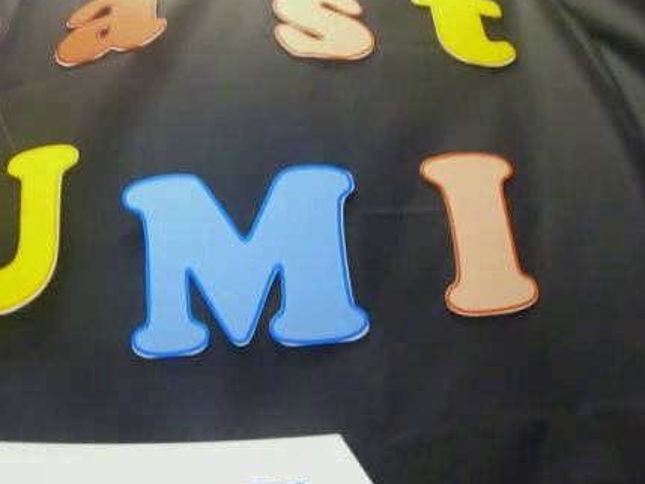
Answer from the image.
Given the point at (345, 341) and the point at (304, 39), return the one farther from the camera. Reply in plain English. The point at (304, 39).
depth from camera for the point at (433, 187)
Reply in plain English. About 702mm from the camera.
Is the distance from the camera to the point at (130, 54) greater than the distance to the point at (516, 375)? yes
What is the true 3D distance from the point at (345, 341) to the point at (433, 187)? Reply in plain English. I get 286mm.
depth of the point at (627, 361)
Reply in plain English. The camera is 615mm from the point at (627, 361).
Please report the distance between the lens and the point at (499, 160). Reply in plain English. I'd say 727mm.
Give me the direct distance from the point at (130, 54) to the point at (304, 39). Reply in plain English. Somewhere around 287mm.
